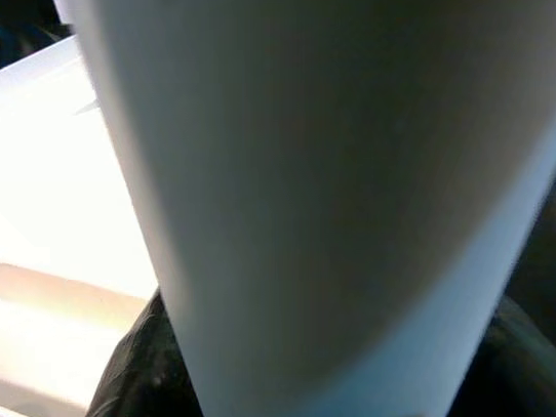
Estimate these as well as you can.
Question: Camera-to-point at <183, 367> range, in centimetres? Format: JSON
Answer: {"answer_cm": 6.2}

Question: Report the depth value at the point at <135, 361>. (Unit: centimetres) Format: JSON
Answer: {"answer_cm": 6.1}

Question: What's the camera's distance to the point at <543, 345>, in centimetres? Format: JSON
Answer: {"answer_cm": 6.6}

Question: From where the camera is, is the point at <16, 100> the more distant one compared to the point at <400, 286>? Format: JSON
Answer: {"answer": true}

